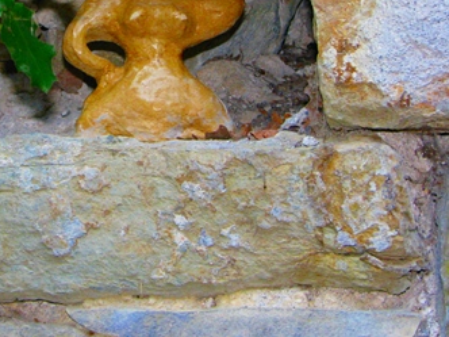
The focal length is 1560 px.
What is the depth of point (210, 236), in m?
1.082
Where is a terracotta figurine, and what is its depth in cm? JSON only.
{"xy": [153, 45], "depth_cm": 113.6}
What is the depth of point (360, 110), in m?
1.063
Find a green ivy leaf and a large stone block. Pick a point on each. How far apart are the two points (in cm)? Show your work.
Green ivy leaf: pixel (27, 46), depth ~ 100.6 cm
Large stone block: pixel (162, 218), depth ~ 108.5 cm
Offset across the image ~ 14.9 cm
Depth offset = 108.5 - 100.6 = 7.9 cm
Total distance = sqrt(offset across the image**2 + depth offset**2) = sqrt(14.9**2 + 7.9**2) = 16.9 cm
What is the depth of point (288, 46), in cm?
128.7
